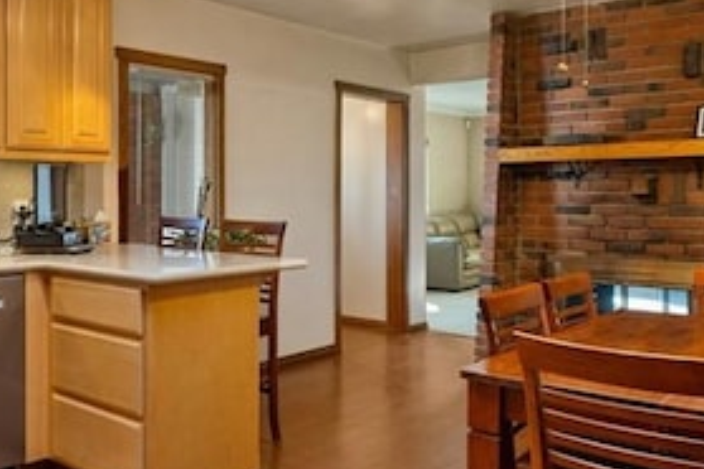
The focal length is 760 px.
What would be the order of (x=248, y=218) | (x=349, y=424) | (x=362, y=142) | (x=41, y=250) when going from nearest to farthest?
(x=41, y=250)
(x=349, y=424)
(x=248, y=218)
(x=362, y=142)

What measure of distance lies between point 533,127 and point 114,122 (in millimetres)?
2871

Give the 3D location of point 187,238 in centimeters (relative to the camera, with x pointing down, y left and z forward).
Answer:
(2, 85, 383)

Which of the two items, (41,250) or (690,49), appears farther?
(690,49)

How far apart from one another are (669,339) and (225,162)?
2.97 m

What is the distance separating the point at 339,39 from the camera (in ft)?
18.6

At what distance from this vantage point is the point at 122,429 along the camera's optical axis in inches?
109

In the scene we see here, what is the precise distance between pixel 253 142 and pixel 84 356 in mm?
2376

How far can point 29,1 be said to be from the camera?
10.6ft

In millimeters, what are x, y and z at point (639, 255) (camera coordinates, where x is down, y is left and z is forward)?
(126, -1716, 4948)

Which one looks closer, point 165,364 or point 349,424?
point 165,364

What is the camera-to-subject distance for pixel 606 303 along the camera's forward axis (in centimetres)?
521

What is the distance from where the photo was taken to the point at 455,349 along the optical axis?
6.00 m

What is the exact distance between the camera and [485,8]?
16.7 feet

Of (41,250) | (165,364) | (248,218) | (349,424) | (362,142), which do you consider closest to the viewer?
(165,364)

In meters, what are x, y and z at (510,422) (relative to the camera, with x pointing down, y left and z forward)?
(0.45, -0.37, 1.90)

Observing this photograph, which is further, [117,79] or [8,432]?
[117,79]

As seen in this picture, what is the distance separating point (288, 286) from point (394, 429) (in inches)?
61.3

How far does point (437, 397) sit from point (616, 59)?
7.78ft

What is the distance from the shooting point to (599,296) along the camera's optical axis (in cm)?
520

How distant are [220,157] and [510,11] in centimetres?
218

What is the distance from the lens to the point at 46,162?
11.4 ft

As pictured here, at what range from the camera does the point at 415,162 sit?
6582mm
